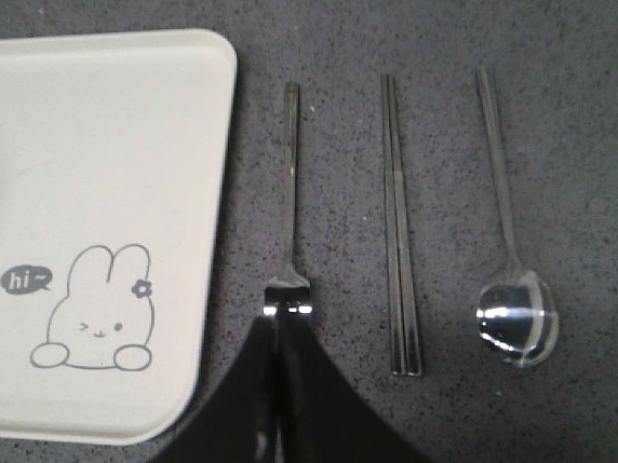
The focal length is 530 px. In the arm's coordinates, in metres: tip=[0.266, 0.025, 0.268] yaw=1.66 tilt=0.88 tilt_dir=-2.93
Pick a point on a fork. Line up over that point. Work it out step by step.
Fork: at (287, 290)
Where the gripper would land: (331, 437)
Gap right in the picture ≈ -0.018 m
Gap up in the picture ≈ 0.072 m
Picture right, in the arm's axes = (cos(yaw), sin(yaw)) = (cos(1.66), sin(1.66)) = (-0.089, 0.996)
Picture up, in the arm's axes = (-sin(yaw), cos(yaw)) = (-0.996, -0.089)
Move = gap right × picture right + gap up × picture up = -0.018 × (-0.089, 0.996) + 0.072 × (-0.996, -0.089) = (-0.070, -0.024) m
Target = tip + move = (0.266, 0.025) + (-0.070, -0.024) = (0.196, 0.001) m
Length of the move = √((-0.070)² + (-0.024)²) = 0.074 m
Lined up to begin with (within 0.02 m)? 0.074 ≥ 0.02, so no
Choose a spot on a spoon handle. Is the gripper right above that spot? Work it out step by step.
Spoon handle: at (486, 92)
Where the gripper would land: (331, 437)
Gap right in the picture ≈ 0.107 m
Gap up in the picture ≈ 0.189 m
Picture right, in the arm's axes = (cos(yaw), sin(yaw)) = (cos(1.66), sin(1.66)) = (-0.089, 0.996)
Picture up, in the arm's axes = (-sin(yaw), cos(yaw)) = (-0.996, -0.089)
Move = gap right × picture right + gap up × picture up = 0.107 × (-0.089, 0.996) + 0.189 × (-0.996, -0.089) = (-0.198, 0.090) m
Target = tip + move = (0.266, 0.025) + (-0.198, 0.090) = (0.068, 0.115) m
Length of the move = √((-0.198)² + 0.090²) = 0.217 m
Lined up (within 0.02 m)? 0.217 ≥ 0.02, so no
